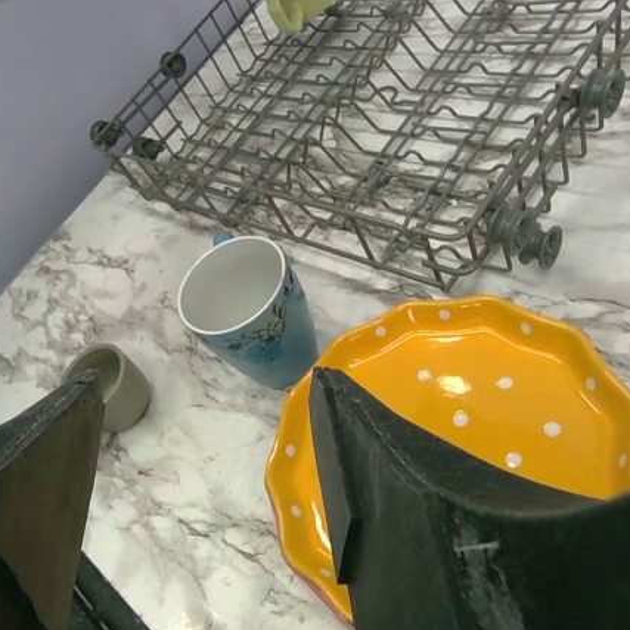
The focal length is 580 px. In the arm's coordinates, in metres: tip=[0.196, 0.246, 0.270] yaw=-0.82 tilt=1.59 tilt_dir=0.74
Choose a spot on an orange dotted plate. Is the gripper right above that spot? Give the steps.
Orange dotted plate: at (497, 378)
Spot straight below the gripper: (425, 612)
Error right in the picture ≈ 0.075 m
Error up in the picture ≈ 0.101 m
Picture right, in the arm's axes = (cos(yaw), sin(yaw)) = (cos(-0.82), sin(-0.82)) = (0.682, -0.731)
Picture up, in the arm's axes = (-sin(yaw), cos(yaw)) = (0.731, 0.682)
Move = error right × picture right + error up × picture up = 0.075 × (0.682, -0.731) + 0.101 × (0.731, 0.682) = (0.125, 0.014) m
New position = tip + move = (0.196, 0.246) + (0.125, 0.014) = (0.321, 0.260) m
Length of the move = √(0.125² + 0.014²) = 0.126 m
Lined up (within 0.02 m)? 0.126 ≥ 0.02, so no
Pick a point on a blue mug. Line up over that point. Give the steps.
Blue mug: at (242, 298)
Spot straight below the gripper: (425, 612)
Error right in the picture ≈ -0.077 m
Error up in the picture ≈ 0.215 m
Picture right, in the arm's axes = (cos(yaw), sin(yaw)) = (cos(-0.82), sin(-0.82)) = (0.682, -0.731)
Picture up, in the arm's axes = (-sin(yaw), cos(yaw)) = (0.731, 0.682)
Move = error right × picture right + error up × picture up = -0.077 × (0.682, -0.731) + 0.215 × (0.731, 0.682) = (0.105, 0.203) m
New position = tip + move = (0.196, 0.246) + (0.105, 0.203) = (0.301, 0.449) m
Length of the move = √(0.105² + 0.203²) = 0.229 m
Lined up before moving (within 0.02 m)? 0.229 ≥ 0.02, so no
